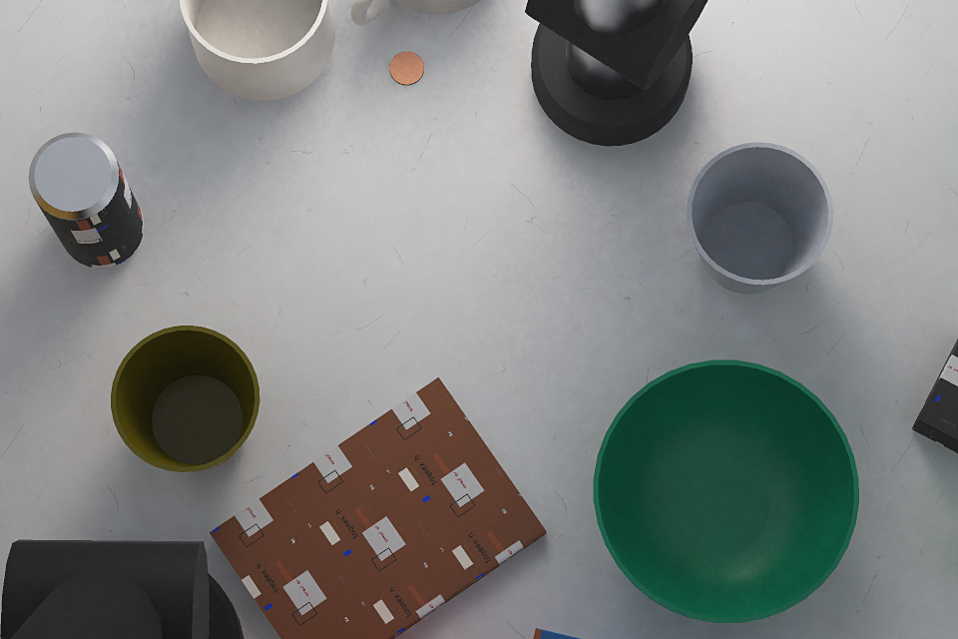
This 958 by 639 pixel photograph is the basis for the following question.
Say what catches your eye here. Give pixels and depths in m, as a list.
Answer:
- can (86, 200): 1.706 m
- bowl (725, 491): 1.800 m

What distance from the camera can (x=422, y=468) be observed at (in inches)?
70.73

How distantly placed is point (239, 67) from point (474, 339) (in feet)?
0.73

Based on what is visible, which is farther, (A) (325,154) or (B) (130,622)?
(A) (325,154)

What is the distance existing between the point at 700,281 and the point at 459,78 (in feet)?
0.66

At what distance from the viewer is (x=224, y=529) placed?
1789 mm

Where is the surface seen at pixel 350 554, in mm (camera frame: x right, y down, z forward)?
(-78, 143, 1786)

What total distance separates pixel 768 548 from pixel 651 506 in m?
0.08

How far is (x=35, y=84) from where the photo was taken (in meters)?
1.86

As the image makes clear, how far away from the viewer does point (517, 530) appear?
178.8 cm

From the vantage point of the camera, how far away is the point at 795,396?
176.4 centimetres

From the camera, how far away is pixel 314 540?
1.79 meters

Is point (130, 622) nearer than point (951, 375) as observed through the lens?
Yes

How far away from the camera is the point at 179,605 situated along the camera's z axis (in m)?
1.58

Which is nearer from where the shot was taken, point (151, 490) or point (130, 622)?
point (130, 622)

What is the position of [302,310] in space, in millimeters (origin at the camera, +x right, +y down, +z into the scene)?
(-110, -6, 1829)

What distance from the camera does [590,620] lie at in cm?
178.8

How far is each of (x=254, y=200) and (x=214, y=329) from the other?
0.09 meters
